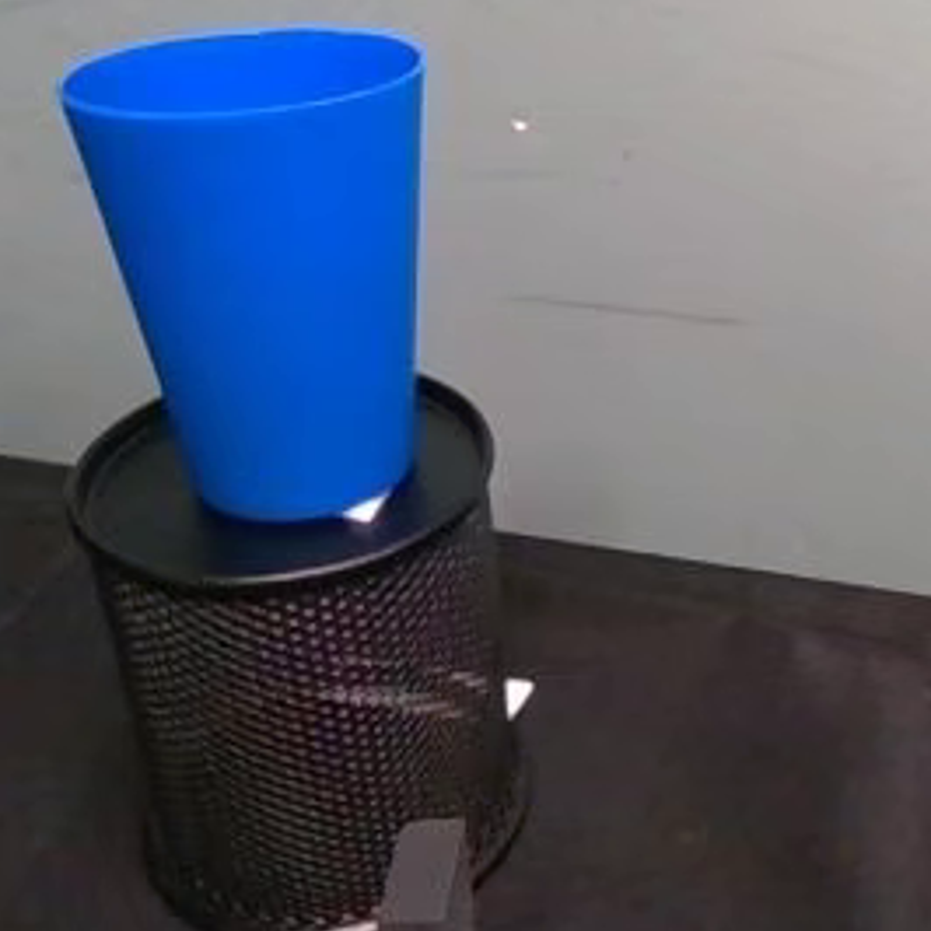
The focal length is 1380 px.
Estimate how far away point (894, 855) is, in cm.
31.4
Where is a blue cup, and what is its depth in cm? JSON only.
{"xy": [250, 159], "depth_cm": 21.8}
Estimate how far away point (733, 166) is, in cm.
63.7
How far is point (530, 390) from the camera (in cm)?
73.1
